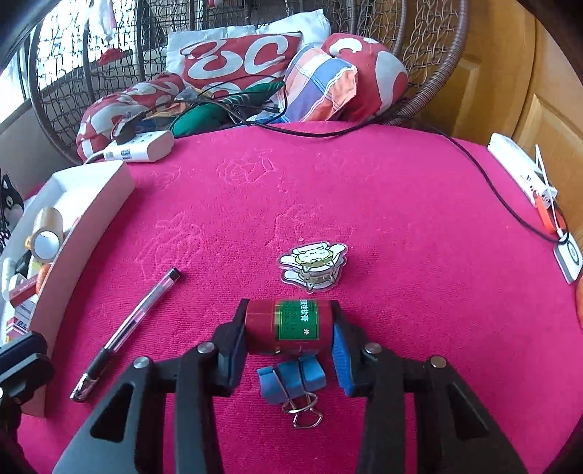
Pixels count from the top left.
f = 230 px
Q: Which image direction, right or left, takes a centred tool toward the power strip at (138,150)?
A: left
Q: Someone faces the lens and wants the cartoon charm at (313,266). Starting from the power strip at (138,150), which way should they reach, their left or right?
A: left
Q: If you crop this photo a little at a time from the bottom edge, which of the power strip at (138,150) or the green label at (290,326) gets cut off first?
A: the green label
